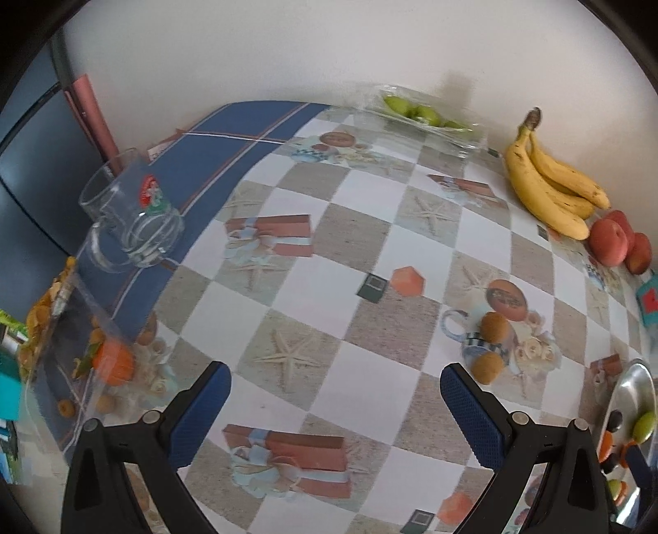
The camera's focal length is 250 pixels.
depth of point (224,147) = 32.4 centimeters
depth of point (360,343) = 19.0 centimeters
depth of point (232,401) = 17.1 centimeters
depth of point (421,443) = 15.3 centimeters
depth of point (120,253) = 24.1 centimeters
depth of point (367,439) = 15.8 centimeters
